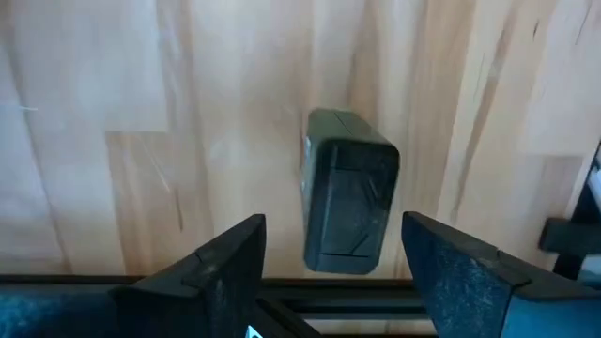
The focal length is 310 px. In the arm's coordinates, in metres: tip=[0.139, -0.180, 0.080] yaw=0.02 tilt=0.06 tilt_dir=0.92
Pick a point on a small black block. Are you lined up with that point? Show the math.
Small black block: at (349, 192)
Going straight down, the gripper lands at: (329, 220)
Gap right in the image ≈ 0.007 m
Gap up in the image ≈ 0.011 m
Image right, in the arm's axes = (cos(yaw), sin(yaw)) = (cos(0.02), sin(0.02)) = (1.000, 0.020)
Image up, in the arm's axes = (-sin(yaw), cos(yaw)) = (-0.020, 1.000)
Move = gap right × image right + gap up × image up = 0.007 × (1.000, 0.020) + 0.011 × (-0.020, 1.000) = (0.007, 0.011) m
New position = tip + move = (0.139, -0.180) + (0.007, 0.011) = (0.146, -0.169) m
Length of the move = √(0.007² + 0.011²) = 0.013 m
Lined up (within 0.02 m)? 0.013 < 0.02, so yes
